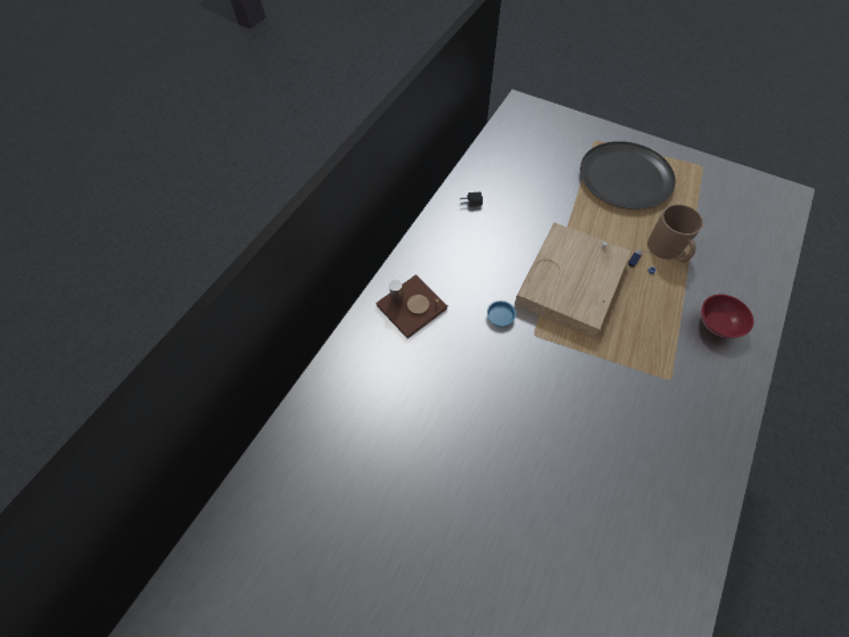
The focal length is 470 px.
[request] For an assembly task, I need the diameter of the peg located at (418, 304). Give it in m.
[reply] 0.042
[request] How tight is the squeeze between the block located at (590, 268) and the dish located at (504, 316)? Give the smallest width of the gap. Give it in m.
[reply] 0.010
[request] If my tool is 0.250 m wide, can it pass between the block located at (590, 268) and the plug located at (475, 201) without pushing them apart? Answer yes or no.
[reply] no
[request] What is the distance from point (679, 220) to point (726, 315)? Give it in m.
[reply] 0.208
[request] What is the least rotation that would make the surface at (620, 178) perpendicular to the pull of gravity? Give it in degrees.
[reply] 0
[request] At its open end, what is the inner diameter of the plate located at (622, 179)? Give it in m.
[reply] 0.205
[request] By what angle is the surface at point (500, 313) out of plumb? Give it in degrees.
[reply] 89
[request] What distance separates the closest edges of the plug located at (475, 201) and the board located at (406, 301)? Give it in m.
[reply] 0.210
